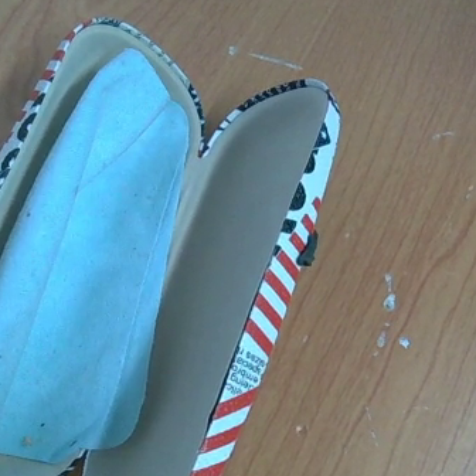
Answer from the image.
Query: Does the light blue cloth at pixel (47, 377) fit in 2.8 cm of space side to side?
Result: no
